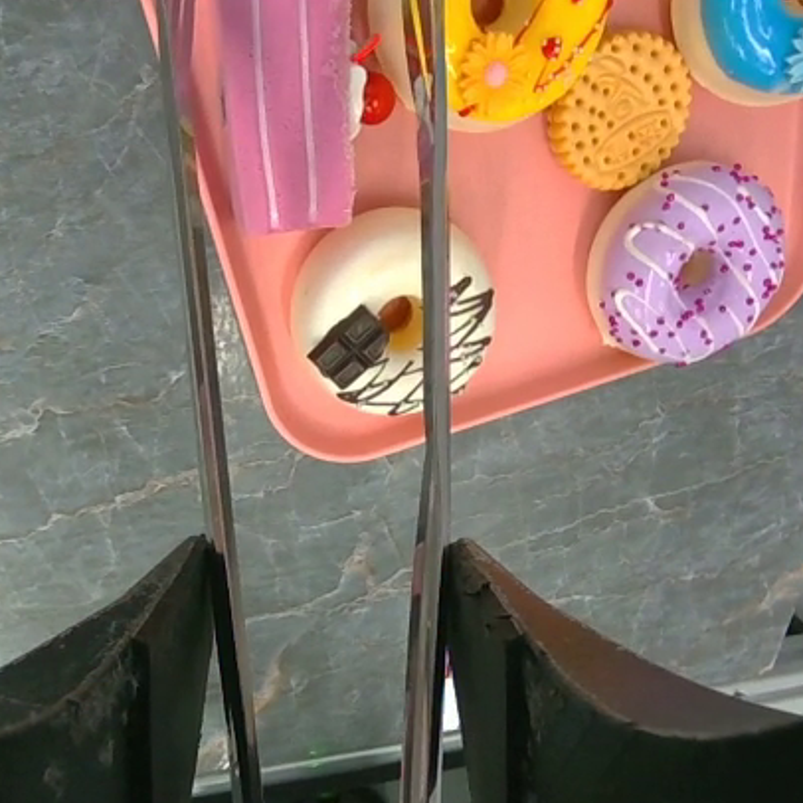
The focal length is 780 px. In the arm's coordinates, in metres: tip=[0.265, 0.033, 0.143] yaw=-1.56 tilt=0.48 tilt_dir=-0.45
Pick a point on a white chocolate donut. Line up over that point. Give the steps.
White chocolate donut: pixel (366, 264)
Going straight down, the gripper lands at: (238, 348)
Error right in the image ≈ 0.036 m
Error up in the image ≈ 0.033 m
Image right, in the arm's axes = (cos(yaw), sin(yaw)) = (cos(-1.56), sin(-1.56)) = (0.011, -1.000)
Image up, in the arm's axes = (-sin(yaw), cos(yaw)) = (1.000, 0.011)
Move = error right × image right + error up × image up = 0.036 × (0.011, -1.000) + 0.033 × (1.000, 0.011) = (0.033, -0.036) m
Target = tip + move = (0.265, 0.033) + (0.033, -0.036) = (0.298, -0.003) m
Distance to move = √(0.033² + (-0.036)²) = 0.049 m
Lined up before the move (within 0.02 m)? 0.049 ≥ 0.02, so no
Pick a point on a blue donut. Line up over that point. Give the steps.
Blue donut: pixel (780, 46)
Going straight down, the gripper lands at: (238, 348)
Error right in the image ≈ 0.162 m
Error up in the image ≈ 0.092 m
Image right, in the arm's axes = (cos(yaw), sin(yaw)) = (cos(-1.56), sin(-1.56)) = (0.011, -1.000)
Image up, in the arm's axes = (-sin(yaw), cos(yaw)) = (1.000, 0.011)
Move = error right × image right + error up × image up = 0.162 × (0.011, -1.000) + 0.092 × (1.000, 0.011) = (0.094, -0.161) m
Target = tip + move = (0.265, 0.033) + (0.094, -0.161) = (0.359, -0.128) m
Distance to move = √(0.094² + (-0.161)²) = 0.186 m
Lined up before the move (within 0.02 m)? 0.186 ≥ 0.02, so no
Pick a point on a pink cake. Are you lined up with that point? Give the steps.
Pink cake: pixel (287, 34)
Going straight down, the gripper lands at: (238, 348)
Error right in the image ≈ 0.014 m
Error up in the image ≈ 0.093 m
Image right, in the arm's axes = (cos(yaw), sin(yaw)) = (cos(-1.56), sin(-1.56)) = (0.011, -1.000)
Image up, in the arm's axes = (-sin(yaw), cos(yaw)) = (1.000, 0.011)
Move = error right × image right + error up × image up = 0.014 × (0.011, -1.000) + 0.093 × (1.000, 0.011) = (0.093, -0.013) m
Target = tip + move = (0.265, 0.033) + (0.093, -0.013) = (0.358, 0.020) m
Distance to move = √(0.093² + (-0.013)²) = 0.094 m
Lined up (within 0.02 m)? 0.094 ≥ 0.02, so no
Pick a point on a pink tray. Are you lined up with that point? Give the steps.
Pink tray: pixel (529, 214)
Going straight down, the gripper lands at: (238, 348)
Error right in the image ≈ 0.102 m
Error up in the image ≈ 0.041 m
Image right, in the arm's axes = (cos(yaw), sin(yaw)) = (cos(-1.56), sin(-1.56)) = (0.011, -1.000)
Image up, in the arm's axes = (-sin(yaw), cos(yaw)) = (1.000, 0.011)
Move = error right × image right + error up × image up = 0.102 × (0.011, -1.000) + 0.041 × (1.000, 0.011) = (0.042, -0.102) m
Target = tip + move = (0.265, 0.033) + (0.042, -0.102) = (0.307, -0.069) m
Distance to move = √(0.042² + (-0.102)²) = 0.110 m
Lined up (within 0.02 m)? 0.110 ≥ 0.02, so no
